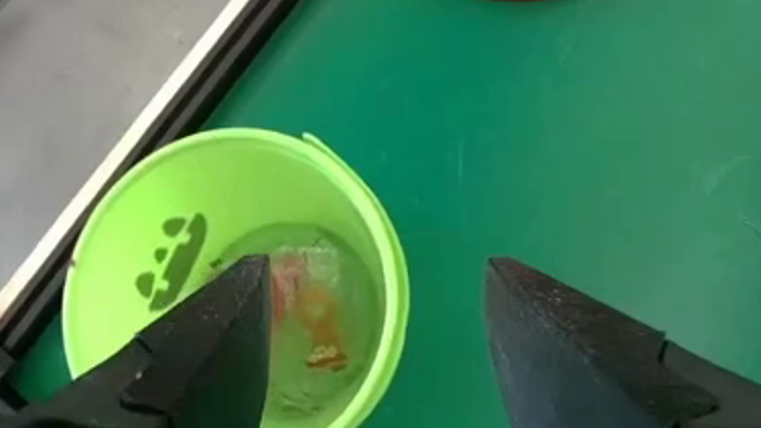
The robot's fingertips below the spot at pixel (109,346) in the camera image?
No
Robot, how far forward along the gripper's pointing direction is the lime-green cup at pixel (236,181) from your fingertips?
Roughly 8.7 inches
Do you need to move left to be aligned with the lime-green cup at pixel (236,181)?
Yes
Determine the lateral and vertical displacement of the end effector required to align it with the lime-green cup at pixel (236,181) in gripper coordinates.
Left 2.1 inches and down 2.6 inches
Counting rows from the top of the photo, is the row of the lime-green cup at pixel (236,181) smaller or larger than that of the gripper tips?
Smaller
